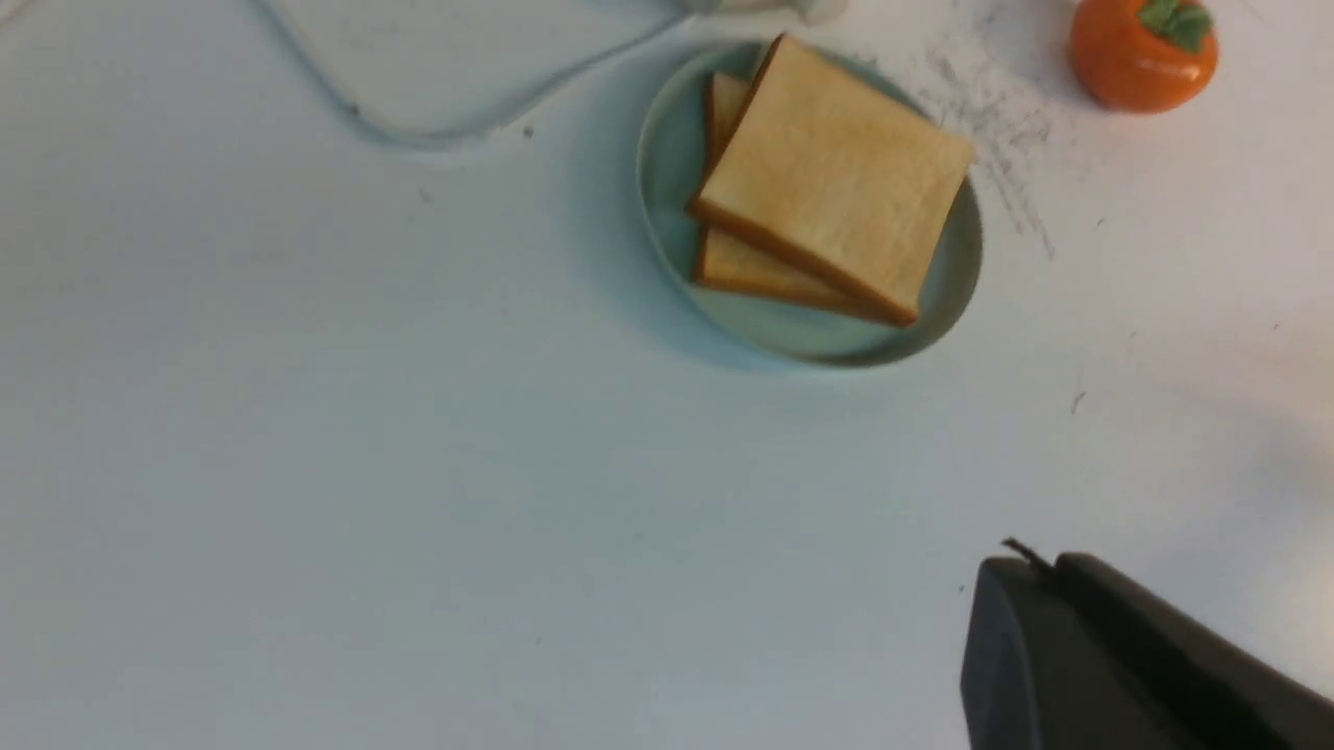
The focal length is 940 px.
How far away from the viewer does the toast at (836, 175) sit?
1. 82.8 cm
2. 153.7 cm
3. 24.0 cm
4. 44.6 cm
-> 4
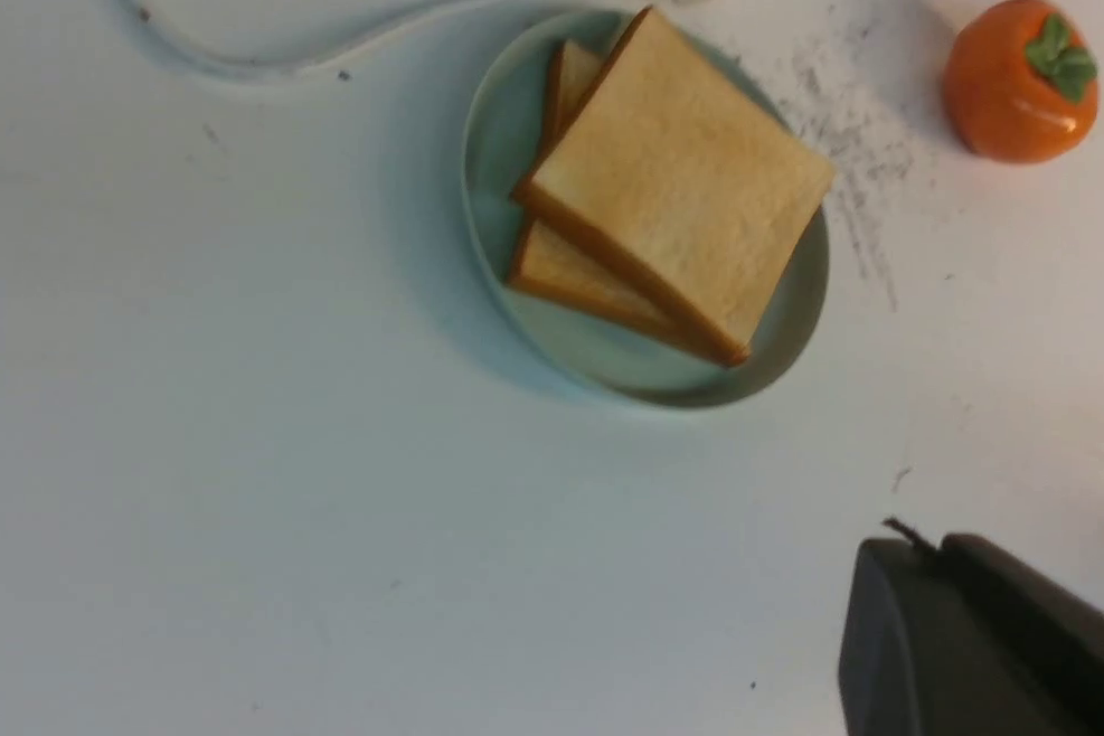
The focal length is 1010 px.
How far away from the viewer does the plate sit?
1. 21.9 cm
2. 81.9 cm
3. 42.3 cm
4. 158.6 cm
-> 3
